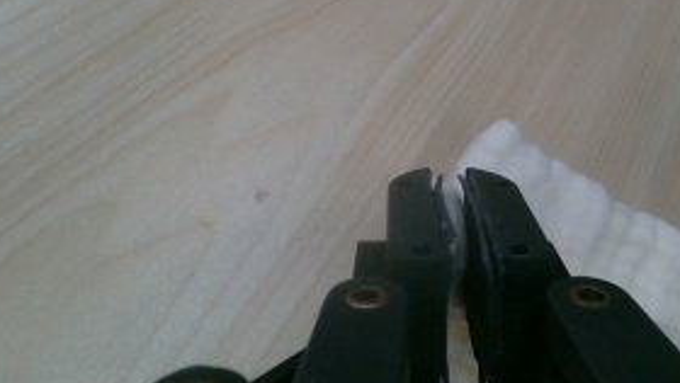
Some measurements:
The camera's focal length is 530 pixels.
- Could you estimate how far the towel near column 661, row 253 is from the camera, in millimetres? Reply in plain English.
- 138 millimetres, roughly.
- What's the depth of the spot at pixel column 108, row 103 in this frame, in millimetres? Reply in plain English.
- It's roughly 139 millimetres from the lens.
